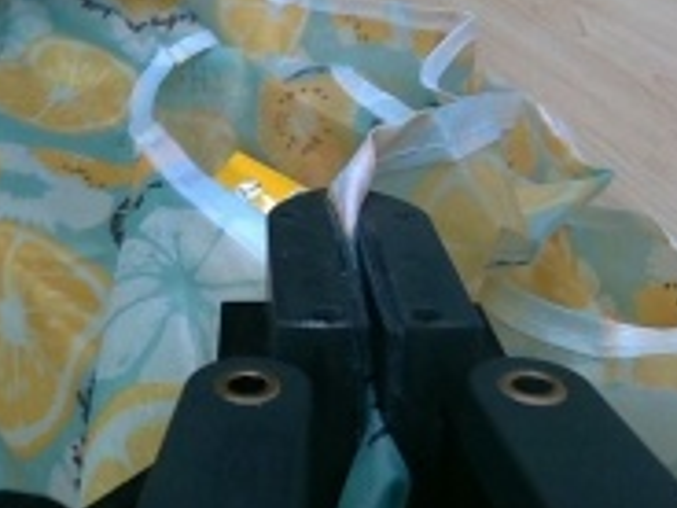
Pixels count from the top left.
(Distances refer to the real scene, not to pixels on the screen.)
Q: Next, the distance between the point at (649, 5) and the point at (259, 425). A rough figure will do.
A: 38 cm
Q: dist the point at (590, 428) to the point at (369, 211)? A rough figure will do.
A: 5 cm
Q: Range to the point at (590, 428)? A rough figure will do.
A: 7 cm
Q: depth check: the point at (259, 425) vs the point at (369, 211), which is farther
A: the point at (369, 211)
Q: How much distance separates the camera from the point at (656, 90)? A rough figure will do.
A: 35 cm
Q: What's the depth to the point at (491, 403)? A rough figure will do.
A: 7 cm
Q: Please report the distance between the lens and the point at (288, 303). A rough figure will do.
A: 8 cm
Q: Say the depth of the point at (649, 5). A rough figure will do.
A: 38 cm
